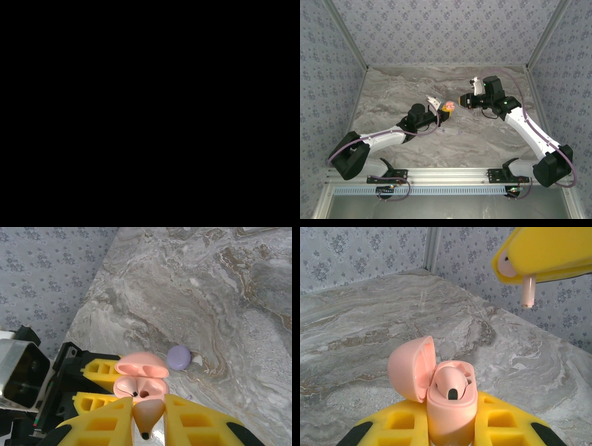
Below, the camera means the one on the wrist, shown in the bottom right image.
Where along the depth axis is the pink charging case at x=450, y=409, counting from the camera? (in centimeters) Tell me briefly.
5.8 cm, roughly.
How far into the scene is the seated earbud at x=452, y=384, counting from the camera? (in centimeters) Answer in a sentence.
Its depth is about 6.2 cm.
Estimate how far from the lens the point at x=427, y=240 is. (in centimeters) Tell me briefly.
Depth: 73.3 cm.
